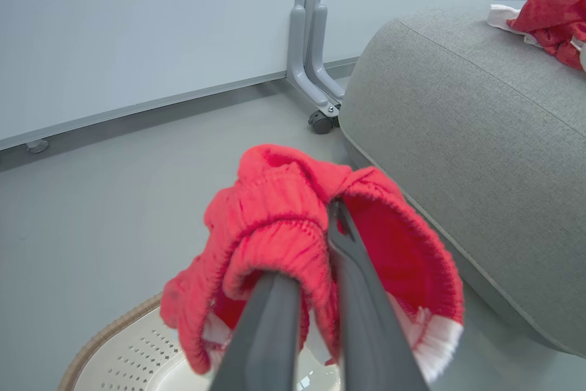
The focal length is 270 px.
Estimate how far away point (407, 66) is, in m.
0.383
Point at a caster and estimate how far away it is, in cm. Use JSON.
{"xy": [321, 122], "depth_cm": 66.8}
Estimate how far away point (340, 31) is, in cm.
73.6
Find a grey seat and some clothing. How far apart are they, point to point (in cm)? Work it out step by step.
Grey seat: at (520, 159), depth ≈ 30.1 cm
Clothing: at (559, 21), depth ≈ 29.2 cm
Offset in the image plane ≈ 16.8 cm
Depth offset = 30.1 - 29.2 = 0.9 cm
Distance = √(offset in the image plane² + depth offset²) = √(16.8² + 0.9²) = 16.8 cm
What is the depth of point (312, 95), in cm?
67.8
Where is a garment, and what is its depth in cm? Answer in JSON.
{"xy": [265, 216], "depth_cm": 7.5}
